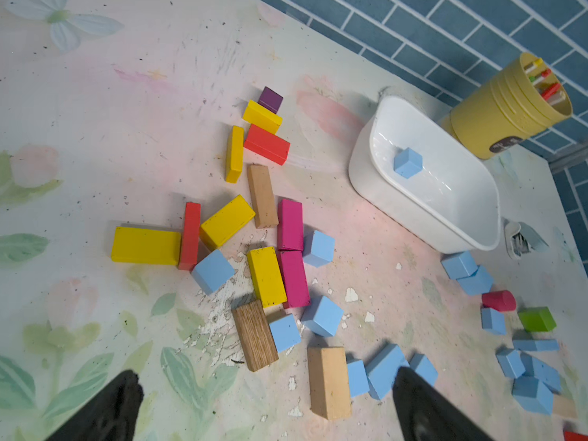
> To carry the red block at x=191, y=231 over to the light blue cube at x=319, y=243, should the arm head toward the left side of the frame?
[A] no
[B] yes
[A] no
> To move the view from the red block at x=191, y=231 over to the light blue cube at x=319, y=243, should the frame pan right or left?
[A] right
[B] left
[A] right
> If the robot collected items in top-down order as shown in the photo, which of the blue block at x=322, y=317 or the light blue cube at x=319, y=243 would be collected earlier?
[A] the blue block
[B] the light blue cube
[B] the light blue cube
> Cropping in from just one edge, from which edge, top or bottom, would the light blue cube at x=319, y=243 survive longer than the blue block at x=322, y=317?
[A] top
[B] bottom
[B] bottom
